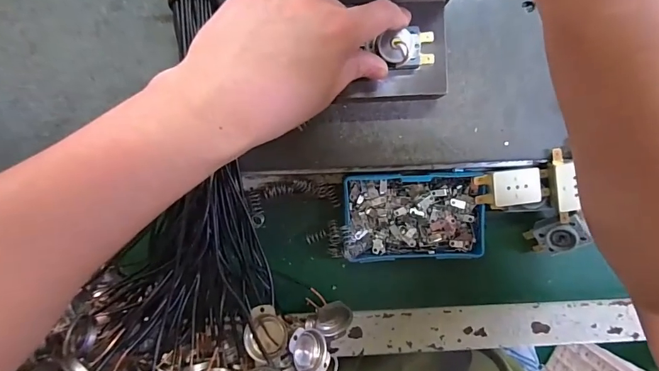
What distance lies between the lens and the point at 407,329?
356mm

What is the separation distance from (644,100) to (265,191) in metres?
0.254

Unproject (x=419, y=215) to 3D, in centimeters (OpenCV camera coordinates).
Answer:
(7.6, 2.5, 34.2)

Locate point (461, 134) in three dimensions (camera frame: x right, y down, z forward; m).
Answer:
(0.104, -0.040, 0.317)

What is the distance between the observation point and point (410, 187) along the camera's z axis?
33.9 centimetres

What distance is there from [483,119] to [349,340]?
219 mm

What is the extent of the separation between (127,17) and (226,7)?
0.425 feet

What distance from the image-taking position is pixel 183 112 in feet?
0.620

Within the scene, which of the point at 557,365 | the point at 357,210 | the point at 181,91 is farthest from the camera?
the point at 557,365

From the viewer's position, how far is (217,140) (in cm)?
19.4

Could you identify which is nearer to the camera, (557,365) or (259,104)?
(259,104)

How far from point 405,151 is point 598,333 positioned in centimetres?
24.5

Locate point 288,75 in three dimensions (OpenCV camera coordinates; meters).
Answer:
(-0.021, -0.057, 0.207)

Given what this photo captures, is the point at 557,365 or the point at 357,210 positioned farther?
the point at 557,365

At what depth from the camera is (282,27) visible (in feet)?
0.687

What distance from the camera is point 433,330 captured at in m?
0.357

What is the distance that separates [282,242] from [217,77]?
7.28 inches

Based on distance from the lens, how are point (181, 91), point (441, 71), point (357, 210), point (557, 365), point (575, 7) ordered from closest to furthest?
1. point (575, 7)
2. point (181, 91)
3. point (441, 71)
4. point (357, 210)
5. point (557, 365)

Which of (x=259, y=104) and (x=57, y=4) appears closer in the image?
(x=259, y=104)

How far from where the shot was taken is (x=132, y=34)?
30.5 centimetres

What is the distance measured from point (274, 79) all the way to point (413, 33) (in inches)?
4.85

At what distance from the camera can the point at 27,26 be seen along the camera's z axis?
302 mm

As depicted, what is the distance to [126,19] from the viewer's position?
30.4 centimetres
